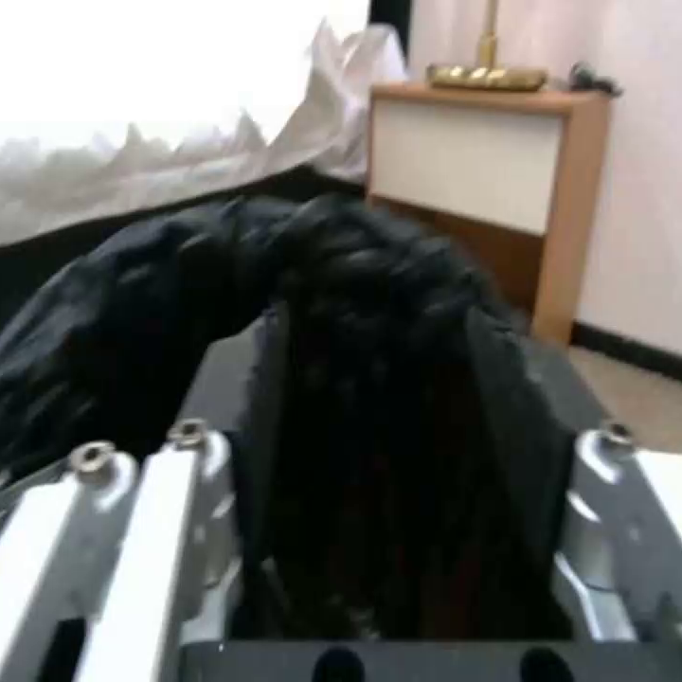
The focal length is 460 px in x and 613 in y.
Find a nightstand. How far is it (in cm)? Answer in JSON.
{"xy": [496, 169], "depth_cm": 82.3}
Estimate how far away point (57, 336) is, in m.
0.112
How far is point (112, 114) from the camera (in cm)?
59.9
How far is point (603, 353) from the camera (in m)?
1.095
